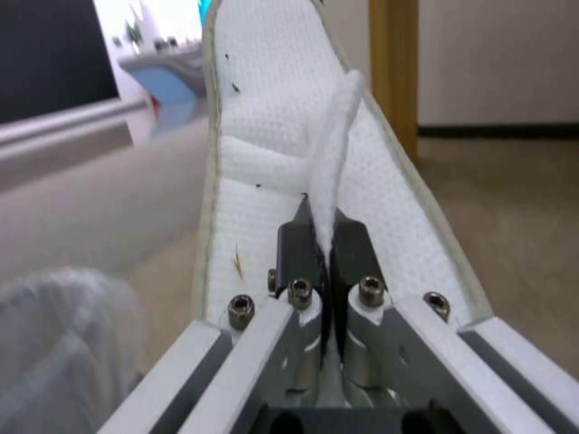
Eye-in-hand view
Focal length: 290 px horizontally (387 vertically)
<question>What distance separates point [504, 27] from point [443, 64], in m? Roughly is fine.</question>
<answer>About 0.23 metres.</answer>
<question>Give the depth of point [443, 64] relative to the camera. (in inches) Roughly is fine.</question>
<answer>About 51 inches.</answer>
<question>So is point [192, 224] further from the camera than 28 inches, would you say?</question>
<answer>Yep.</answer>
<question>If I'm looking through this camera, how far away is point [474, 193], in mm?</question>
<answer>About 843 millimetres.</answer>
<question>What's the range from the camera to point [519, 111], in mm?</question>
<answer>About 1166 millimetres.</answer>
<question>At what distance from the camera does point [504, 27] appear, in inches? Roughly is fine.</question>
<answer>About 44 inches.</answer>
